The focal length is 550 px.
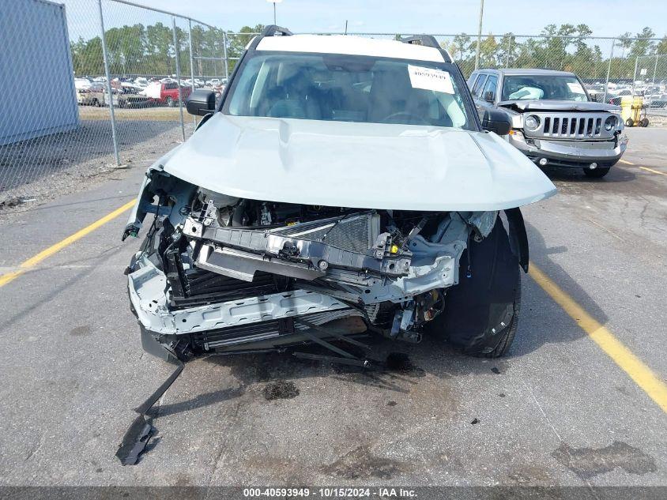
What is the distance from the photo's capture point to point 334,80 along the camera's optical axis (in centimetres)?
439

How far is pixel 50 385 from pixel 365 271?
2.11 meters

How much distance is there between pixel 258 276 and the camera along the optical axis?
295 cm

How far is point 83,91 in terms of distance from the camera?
527 inches

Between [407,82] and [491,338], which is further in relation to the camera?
[407,82]

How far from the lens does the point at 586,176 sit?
1060cm

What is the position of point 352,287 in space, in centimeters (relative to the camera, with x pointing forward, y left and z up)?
(283, -10, -19)

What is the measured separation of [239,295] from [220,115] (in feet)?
5.70

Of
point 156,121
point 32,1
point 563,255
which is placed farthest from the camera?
point 156,121

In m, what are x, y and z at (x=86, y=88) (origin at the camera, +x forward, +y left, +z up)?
(12.92, 5.79, 3.80)

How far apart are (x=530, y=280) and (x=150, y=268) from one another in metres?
3.52

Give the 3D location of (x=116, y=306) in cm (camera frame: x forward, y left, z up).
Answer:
(446, 176, -45)

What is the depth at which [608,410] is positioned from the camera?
10.6 ft

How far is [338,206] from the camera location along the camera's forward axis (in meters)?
2.64

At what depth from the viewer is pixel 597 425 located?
3081mm

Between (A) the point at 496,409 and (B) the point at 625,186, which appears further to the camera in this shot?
(B) the point at 625,186

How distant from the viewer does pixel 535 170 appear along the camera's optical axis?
10.7 ft

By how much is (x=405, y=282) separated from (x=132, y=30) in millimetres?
9871

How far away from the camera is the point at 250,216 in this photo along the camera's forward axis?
3039 mm

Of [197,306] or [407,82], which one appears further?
[407,82]

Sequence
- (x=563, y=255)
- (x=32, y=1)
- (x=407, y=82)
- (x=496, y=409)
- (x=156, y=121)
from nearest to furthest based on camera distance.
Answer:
1. (x=496, y=409)
2. (x=407, y=82)
3. (x=563, y=255)
4. (x=32, y=1)
5. (x=156, y=121)

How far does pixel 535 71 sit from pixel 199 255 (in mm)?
10112

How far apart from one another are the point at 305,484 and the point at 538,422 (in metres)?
1.39
